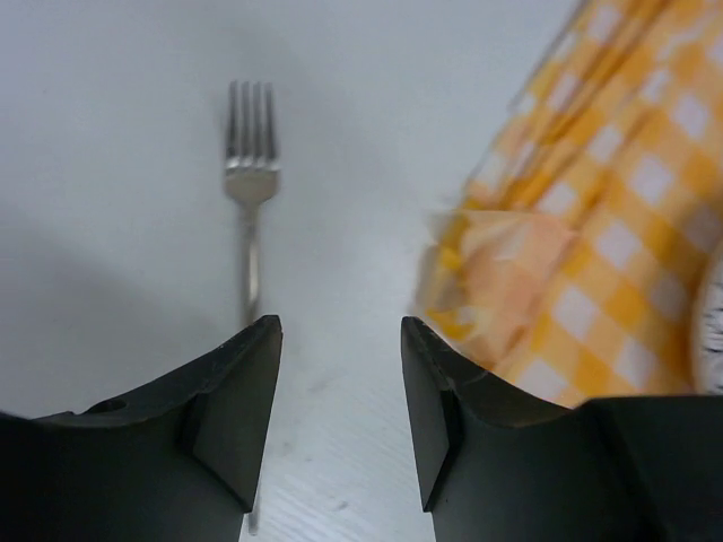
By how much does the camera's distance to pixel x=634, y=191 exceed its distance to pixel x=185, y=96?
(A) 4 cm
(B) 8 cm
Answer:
(A)
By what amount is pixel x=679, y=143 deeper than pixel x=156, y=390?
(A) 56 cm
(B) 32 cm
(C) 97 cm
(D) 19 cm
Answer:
(D)
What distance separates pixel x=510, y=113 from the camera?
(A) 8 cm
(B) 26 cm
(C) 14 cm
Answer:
(B)
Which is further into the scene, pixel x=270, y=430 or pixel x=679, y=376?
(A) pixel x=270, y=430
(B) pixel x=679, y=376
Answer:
(B)
